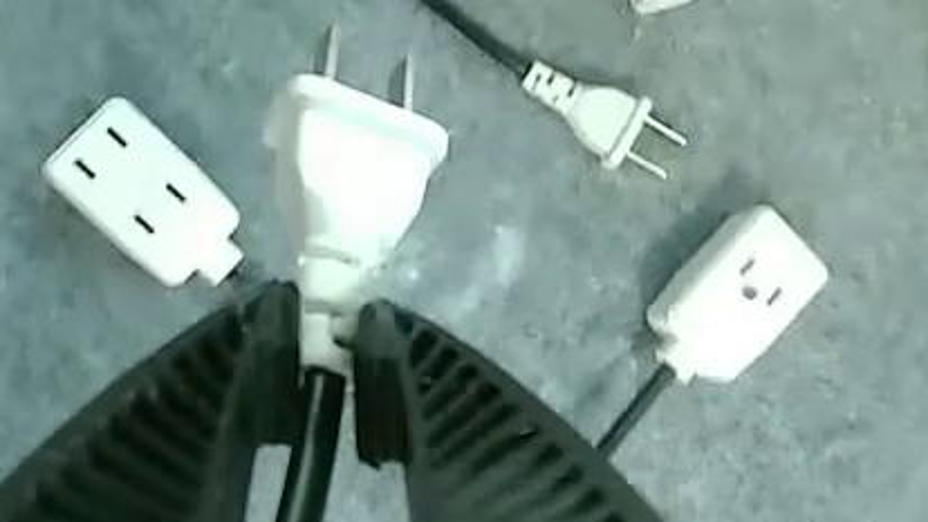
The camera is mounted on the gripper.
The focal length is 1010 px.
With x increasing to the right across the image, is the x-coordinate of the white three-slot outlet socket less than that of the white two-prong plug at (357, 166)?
yes
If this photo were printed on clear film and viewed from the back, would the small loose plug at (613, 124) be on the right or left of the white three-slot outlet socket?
left
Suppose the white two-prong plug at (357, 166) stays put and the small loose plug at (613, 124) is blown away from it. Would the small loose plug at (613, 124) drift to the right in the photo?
yes
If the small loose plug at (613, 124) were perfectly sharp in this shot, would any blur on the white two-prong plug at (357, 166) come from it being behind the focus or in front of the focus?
in front of the focus
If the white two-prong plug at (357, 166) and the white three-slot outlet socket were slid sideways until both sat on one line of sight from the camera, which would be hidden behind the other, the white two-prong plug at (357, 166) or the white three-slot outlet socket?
the white three-slot outlet socket
